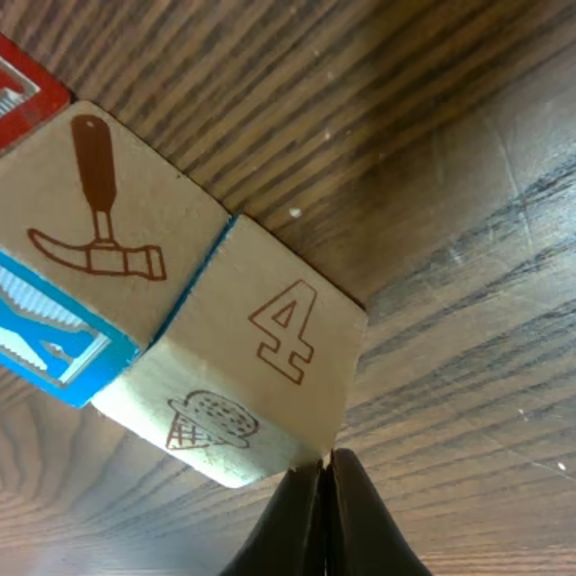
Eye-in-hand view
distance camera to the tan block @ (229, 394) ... 3 inches
